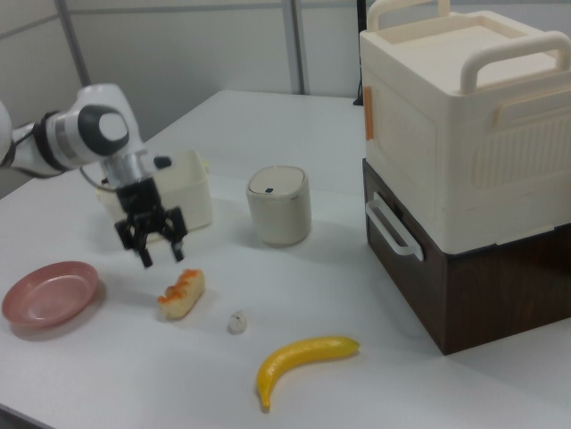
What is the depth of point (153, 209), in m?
1.010
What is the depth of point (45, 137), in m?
0.881
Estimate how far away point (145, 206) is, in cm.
99.5
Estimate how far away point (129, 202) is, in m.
0.991
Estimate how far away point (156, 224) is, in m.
1.014
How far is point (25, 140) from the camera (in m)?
0.889
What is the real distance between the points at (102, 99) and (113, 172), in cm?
12.8
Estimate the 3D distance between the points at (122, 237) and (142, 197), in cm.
11.3
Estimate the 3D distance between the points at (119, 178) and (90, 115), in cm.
13.8
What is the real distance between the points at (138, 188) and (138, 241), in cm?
11.3
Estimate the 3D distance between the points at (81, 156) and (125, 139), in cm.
8.6
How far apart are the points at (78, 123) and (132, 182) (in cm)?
16.2
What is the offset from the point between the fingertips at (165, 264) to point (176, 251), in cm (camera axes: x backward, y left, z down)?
2.8, -2.6, -2.6
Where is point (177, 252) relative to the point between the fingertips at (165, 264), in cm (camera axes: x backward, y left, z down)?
2.8, -3.0, -2.5
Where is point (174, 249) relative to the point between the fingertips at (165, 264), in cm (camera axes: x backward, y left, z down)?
3.2, -2.4, -3.0
